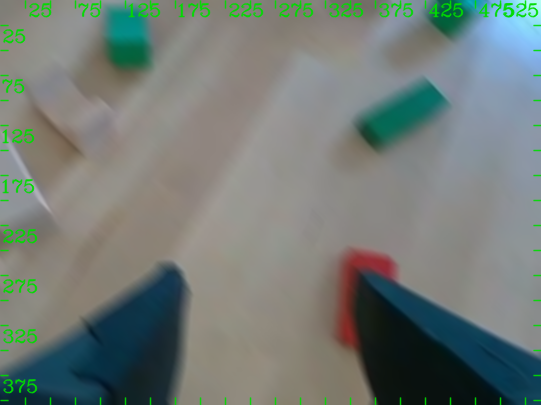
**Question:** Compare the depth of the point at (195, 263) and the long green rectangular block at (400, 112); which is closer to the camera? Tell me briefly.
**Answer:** That would be the point at (195, 263).

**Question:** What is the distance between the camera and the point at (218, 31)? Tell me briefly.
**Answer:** I'd estimate 404 mm.

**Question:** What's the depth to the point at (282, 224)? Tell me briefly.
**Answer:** Somewhere near 339 mm.

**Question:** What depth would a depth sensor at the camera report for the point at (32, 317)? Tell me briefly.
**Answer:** Depth: 277 mm.

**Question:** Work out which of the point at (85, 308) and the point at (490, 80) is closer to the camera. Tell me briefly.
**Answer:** It's the point at (85, 308).

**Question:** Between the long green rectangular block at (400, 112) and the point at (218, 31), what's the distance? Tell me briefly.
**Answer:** Close to 165 mm.

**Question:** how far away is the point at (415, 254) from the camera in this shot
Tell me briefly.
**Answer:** The camera is 350 mm from the point at (415, 254).

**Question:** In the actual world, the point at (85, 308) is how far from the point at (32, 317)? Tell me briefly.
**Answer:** approx 32 mm

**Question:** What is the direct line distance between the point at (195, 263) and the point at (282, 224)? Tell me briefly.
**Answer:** Roughly 69 mm in a straight line.

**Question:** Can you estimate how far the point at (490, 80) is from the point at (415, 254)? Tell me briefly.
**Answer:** I'd say 195 mm.

